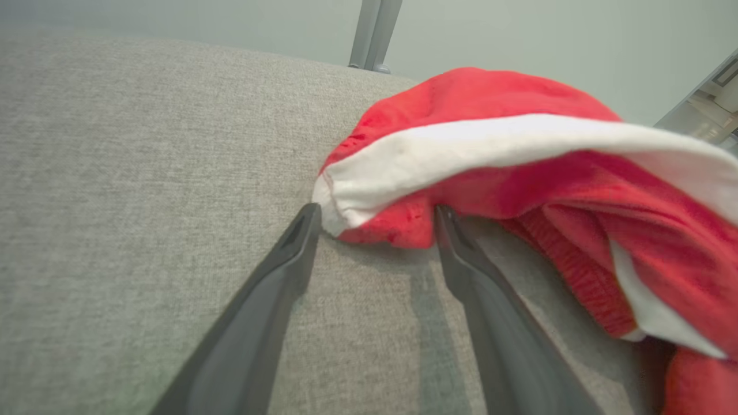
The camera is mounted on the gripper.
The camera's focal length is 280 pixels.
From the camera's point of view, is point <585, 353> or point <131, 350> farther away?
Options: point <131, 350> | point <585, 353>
point <585, 353>
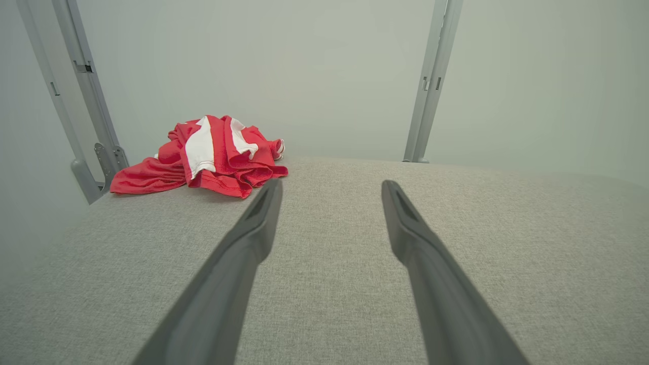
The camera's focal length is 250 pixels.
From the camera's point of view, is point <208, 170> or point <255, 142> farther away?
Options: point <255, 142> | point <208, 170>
point <255, 142>
